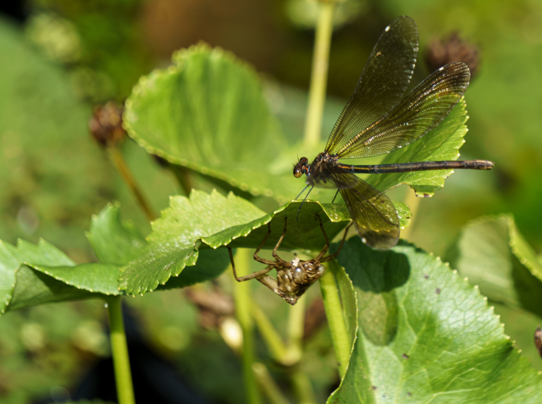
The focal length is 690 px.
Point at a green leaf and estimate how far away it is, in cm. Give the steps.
Location: (224, 231)
Opposite edges: (123, 267), (346, 208)
Size in the image = √((346 - 123)² + (267 - 208)²) = 231 px
True size ≈ 4.7 cm
Distance from the camera = focal length · true size / size in the image = 690 · 4.7 / 231 = 14.0 cm
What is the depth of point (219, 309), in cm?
20.0
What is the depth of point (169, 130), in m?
0.186
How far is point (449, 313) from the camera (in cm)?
14.1
